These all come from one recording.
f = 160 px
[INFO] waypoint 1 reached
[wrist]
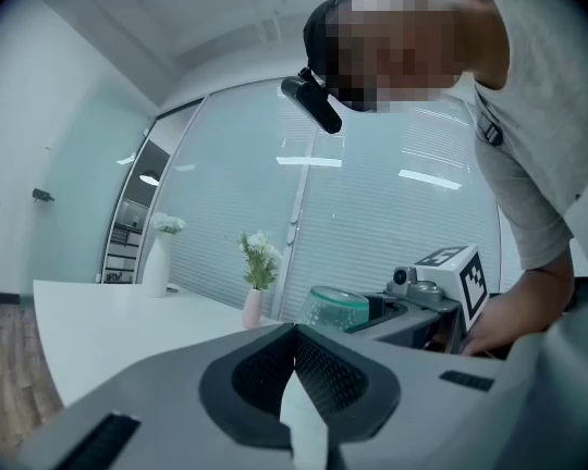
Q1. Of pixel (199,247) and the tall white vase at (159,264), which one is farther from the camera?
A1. pixel (199,247)

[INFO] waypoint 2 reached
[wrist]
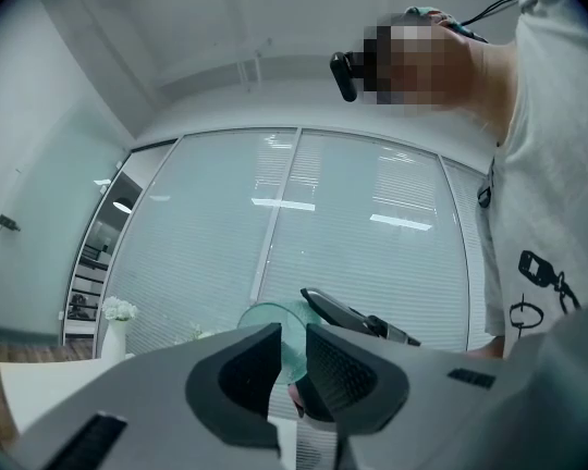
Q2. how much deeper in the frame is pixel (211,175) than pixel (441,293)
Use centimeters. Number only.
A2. 38.2

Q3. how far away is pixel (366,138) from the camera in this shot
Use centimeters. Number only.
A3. 103.2

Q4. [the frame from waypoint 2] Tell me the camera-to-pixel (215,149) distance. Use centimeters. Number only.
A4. 109.8

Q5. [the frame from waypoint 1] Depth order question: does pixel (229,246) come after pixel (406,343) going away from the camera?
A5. Yes

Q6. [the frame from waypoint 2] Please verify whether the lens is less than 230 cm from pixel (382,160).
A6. Yes

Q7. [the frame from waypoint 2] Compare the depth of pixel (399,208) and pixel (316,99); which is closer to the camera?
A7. pixel (399,208)

